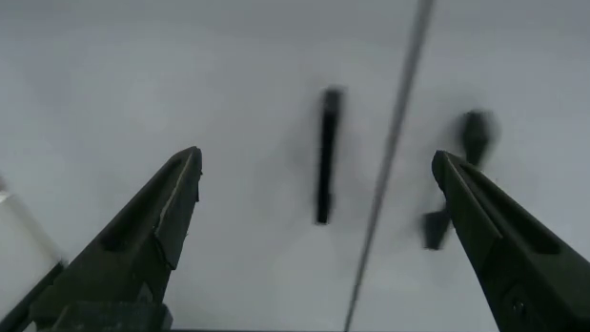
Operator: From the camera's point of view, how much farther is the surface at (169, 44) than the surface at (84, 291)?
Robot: around 0.124 m
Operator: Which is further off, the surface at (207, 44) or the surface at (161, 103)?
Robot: the surface at (161, 103)
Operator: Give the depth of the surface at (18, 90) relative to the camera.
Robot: around 0.251 m
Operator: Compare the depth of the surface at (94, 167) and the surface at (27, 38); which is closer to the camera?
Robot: the surface at (27, 38)
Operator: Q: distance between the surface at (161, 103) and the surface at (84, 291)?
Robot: around 0.177 m
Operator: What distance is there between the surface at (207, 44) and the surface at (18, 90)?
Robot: around 0.186 m
